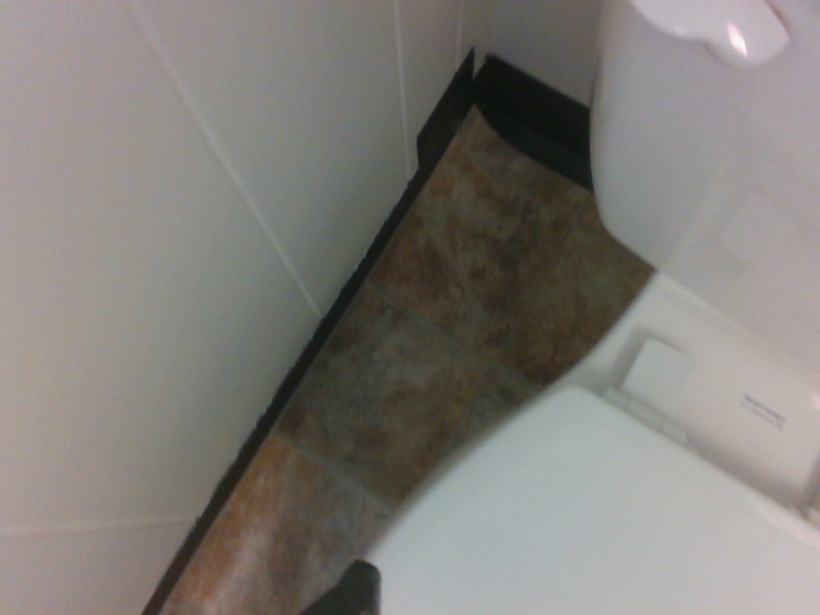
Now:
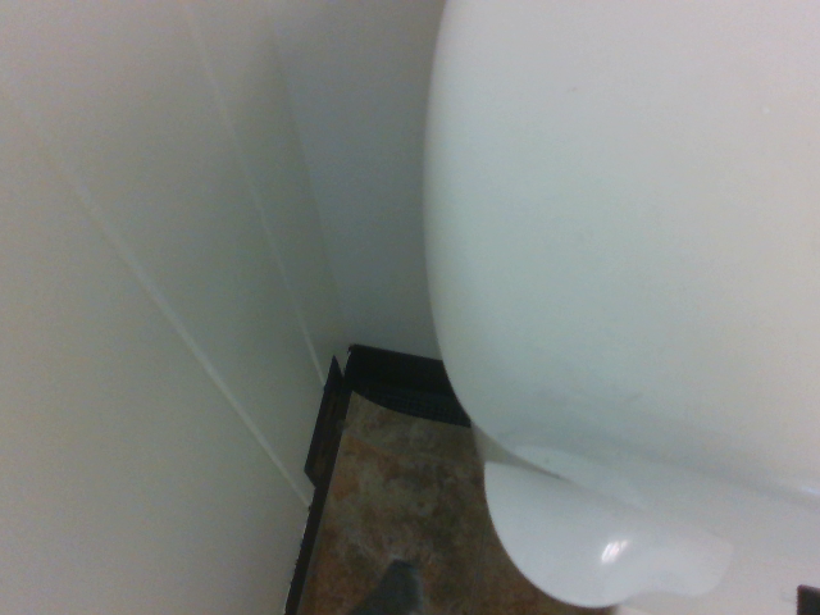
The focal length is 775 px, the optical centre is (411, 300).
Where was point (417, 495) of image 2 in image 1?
[500, 218]
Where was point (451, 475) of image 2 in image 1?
[536, 213]
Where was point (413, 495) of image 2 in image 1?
[496, 216]
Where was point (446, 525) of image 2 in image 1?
[516, 251]
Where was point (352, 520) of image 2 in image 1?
[438, 219]
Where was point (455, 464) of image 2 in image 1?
[543, 204]
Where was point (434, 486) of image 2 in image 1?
[518, 216]
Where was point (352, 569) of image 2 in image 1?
[425, 256]
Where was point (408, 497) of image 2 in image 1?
[491, 217]
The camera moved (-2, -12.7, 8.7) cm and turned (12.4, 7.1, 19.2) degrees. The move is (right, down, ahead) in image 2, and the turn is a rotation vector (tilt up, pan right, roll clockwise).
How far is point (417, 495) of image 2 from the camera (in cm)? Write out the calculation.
Same point in image 1: (500, 218)
Lens distortion: small
Corrected for the turn = (500, 218) rotated by (-12.4, -7.1, -19.2) degrees = (401, 375)
Shift in y = 375 − 495 = -120 px
Pixels from centre = 375 − 300 = 75 px
Depth = (focal length × move down − pixels from centre × move ahead) ÷ shift = (775 × (-12.7) − 75 × 8.7) ÷ (-120) = (-9842.5 − 652.5) ÷ (-120) = -10495 ÷ (-120) = 87.5 cm
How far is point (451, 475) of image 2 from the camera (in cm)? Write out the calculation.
Same point in image 1: (536, 213)
Lens distortion: small
Corrected for the turn = (536, 213) rotated by (-12.4, -7.1, -19.2) degrees = (433, 359)
Shift in y = 359 − 475 = -116 px
Pixels from centre = 359 − 300 = 59 px
Depth = (focal length × move down − pixels from centre × move ahead) ÷ shift = (775 × (-12.7) − 59 × 8.7) ÷ (-116) = (-9842.5 − 513.3) ÷ (-116) = -10355.8 ÷ (-116) = 89.3 cm
